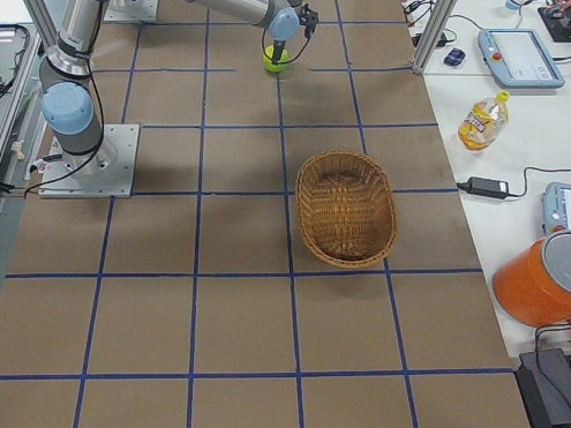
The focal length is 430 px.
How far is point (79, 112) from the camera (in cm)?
102.3
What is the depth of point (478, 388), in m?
0.928
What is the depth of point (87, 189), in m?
1.176
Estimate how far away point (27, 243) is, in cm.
110.9
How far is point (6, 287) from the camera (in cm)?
104.6
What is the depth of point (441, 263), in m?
1.068
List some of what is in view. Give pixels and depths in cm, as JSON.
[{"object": "black monitor stand", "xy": [557, 411], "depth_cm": 89.9}, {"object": "orange bucket with grey lid", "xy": [554, 279], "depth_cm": 91.8}, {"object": "aluminium frame post", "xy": [445, 13], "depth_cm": 121.3}, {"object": "black power adapter", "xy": [486, 187], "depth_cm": 125.5}, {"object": "orange juice bottle", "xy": [483, 122], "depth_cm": 126.2}]
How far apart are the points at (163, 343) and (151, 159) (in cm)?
52.9
